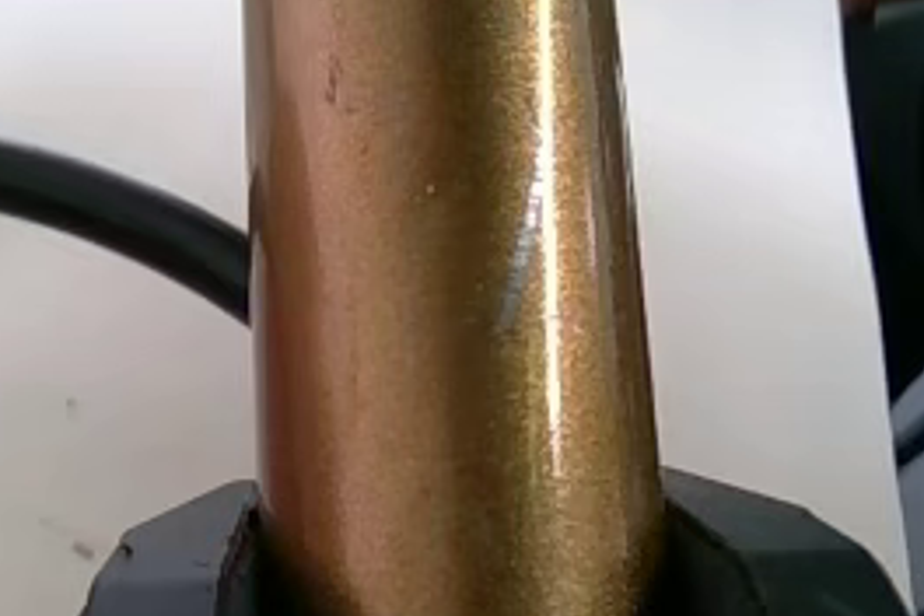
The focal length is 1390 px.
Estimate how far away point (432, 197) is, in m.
0.084
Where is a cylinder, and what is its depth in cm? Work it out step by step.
Pixel: (453, 383)
Endpoints: (255, 213), (629, 202)
Span in pixels = √((629 - 255)² + (213 - 202)²) = 374 px
Physical span ≈ 2.4 cm
Depth = focal length × physical span / span in pixels = 1390 × 2.4 / 374 = 8.9 cm
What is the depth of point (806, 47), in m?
0.505
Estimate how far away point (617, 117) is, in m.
0.091
